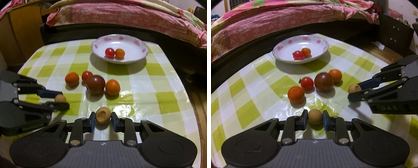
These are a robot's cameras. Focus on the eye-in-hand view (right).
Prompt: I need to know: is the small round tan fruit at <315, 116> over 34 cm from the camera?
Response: Nope

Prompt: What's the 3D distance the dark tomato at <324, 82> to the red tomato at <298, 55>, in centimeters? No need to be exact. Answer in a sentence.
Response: They're about 13 cm apart.

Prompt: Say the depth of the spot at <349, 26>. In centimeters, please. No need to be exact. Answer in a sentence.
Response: The spot at <349, 26> sits about 58 cm away.

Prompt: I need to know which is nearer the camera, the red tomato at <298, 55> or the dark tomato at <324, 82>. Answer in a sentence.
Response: The dark tomato is closest.

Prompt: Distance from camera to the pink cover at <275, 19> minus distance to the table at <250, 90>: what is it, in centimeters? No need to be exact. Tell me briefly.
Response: About 7 cm.

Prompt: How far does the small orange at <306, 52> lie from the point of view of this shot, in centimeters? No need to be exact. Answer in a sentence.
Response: I'd say 28 cm.

